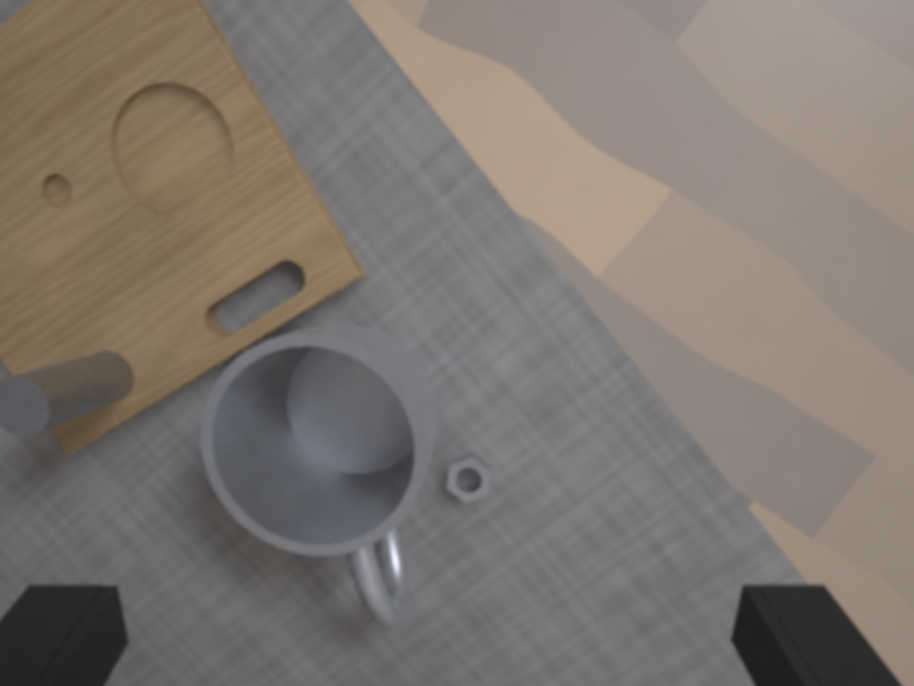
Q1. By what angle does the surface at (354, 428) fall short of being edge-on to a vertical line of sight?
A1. Approx. 90°.

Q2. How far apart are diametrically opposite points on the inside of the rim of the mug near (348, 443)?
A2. Approx. 6.4 cm.

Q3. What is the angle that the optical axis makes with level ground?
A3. Approx. 80°.

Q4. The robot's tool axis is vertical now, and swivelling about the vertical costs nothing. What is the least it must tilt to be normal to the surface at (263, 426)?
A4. Approx. 83°.

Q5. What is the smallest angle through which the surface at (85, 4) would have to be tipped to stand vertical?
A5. Approx. 90°.

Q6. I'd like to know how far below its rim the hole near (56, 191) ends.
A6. Approx. 0.4 cm.

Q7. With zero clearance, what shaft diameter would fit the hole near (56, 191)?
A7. Approx. 1.2 cm.

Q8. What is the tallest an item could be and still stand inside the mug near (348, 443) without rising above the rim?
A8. Approx. 5.5 cm.

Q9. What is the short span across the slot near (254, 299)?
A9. Approx. 1.3 cm.

